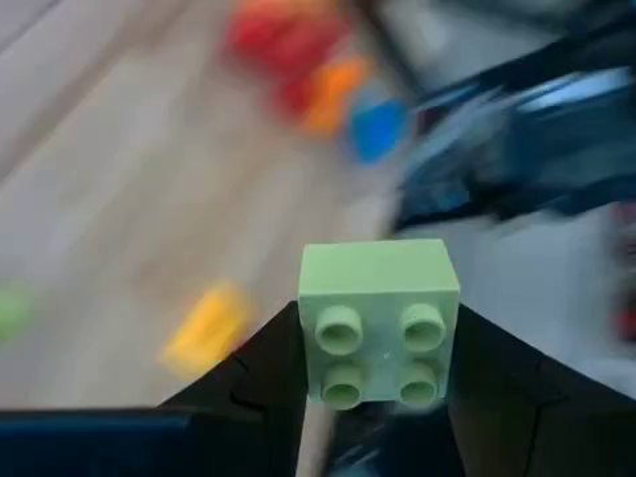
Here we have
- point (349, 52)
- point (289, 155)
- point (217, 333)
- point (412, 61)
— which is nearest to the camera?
point (217, 333)

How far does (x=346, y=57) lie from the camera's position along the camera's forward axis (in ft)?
1.623

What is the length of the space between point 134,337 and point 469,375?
0.252 meters

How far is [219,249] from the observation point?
337 millimetres

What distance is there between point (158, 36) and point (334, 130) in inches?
7.65

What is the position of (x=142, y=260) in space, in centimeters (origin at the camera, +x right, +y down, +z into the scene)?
(-11.7, 1.5, 29.1)

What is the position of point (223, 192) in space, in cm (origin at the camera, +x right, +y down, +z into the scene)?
(-7.5, -3.6, 34.6)

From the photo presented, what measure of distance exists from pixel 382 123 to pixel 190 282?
286 mm

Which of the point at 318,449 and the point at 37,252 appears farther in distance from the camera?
the point at 318,449

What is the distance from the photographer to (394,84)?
568mm

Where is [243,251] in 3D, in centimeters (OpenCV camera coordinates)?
(-6.1, 1.0, 35.2)

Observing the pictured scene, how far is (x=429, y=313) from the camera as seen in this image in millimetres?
85

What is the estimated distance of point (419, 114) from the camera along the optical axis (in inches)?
23.77

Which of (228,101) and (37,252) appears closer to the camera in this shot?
(37,252)

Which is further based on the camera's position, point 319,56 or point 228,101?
point 319,56

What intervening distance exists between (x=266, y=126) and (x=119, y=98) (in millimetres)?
130

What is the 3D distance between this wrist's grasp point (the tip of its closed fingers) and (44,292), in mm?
219

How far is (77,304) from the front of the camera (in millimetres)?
259

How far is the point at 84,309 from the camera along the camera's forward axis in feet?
0.858

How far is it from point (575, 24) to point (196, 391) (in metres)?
0.574

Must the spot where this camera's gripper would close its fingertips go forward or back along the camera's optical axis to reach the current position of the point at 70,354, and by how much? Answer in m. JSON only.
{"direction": "forward", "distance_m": 0.144}

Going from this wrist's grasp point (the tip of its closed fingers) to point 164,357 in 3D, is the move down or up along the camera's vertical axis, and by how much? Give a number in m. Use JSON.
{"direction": "down", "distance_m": 0.060}

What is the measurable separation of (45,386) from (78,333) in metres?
0.032

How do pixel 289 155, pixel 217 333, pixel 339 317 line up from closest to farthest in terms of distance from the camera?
pixel 339 317 → pixel 217 333 → pixel 289 155

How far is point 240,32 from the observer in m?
0.368

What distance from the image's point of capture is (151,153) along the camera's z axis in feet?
1.007

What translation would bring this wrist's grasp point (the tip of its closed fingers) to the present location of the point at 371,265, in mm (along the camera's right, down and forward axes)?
(-3, -14, -19)
